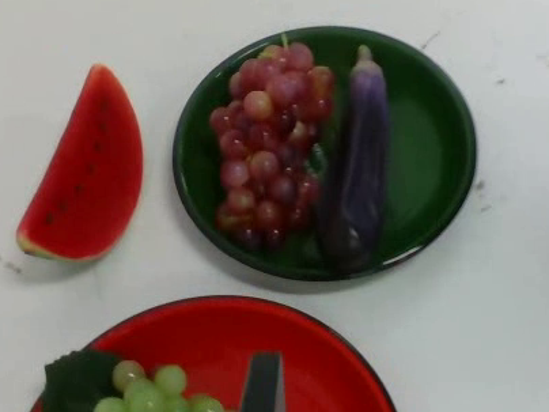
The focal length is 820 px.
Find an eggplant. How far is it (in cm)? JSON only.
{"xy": [351, 206], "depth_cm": 54.5}
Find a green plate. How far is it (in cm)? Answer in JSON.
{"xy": [432, 150], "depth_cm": 62.3}
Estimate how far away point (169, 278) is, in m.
0.592
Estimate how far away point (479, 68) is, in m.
0.667
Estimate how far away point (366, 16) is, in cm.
69.7
